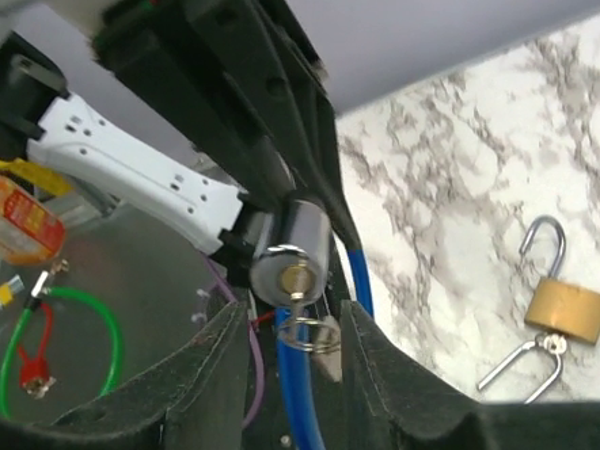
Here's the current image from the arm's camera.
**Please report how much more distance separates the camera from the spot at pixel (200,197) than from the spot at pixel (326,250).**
approximately 34.1 cm

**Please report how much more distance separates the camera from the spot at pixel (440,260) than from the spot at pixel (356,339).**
approximately 48.5 cm

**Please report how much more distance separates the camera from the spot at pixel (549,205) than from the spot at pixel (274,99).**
approximately 37.5 cm

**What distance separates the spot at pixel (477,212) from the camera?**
approximately 61.6 cm

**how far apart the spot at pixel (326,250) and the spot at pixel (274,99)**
approximately 6.8 cm

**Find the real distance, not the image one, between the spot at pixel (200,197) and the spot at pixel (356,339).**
approximately 42.9 cm

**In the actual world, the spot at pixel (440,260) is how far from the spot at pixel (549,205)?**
approximately 13.6 cm

